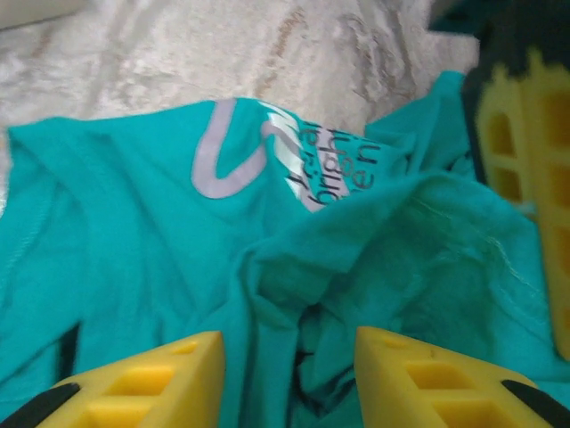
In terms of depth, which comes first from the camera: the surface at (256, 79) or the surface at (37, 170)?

The surface at (37, 170).

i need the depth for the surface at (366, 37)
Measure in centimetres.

32.7 cm.

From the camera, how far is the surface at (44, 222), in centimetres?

16.5 cm.

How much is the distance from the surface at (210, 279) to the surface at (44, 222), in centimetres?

8.4 cm.

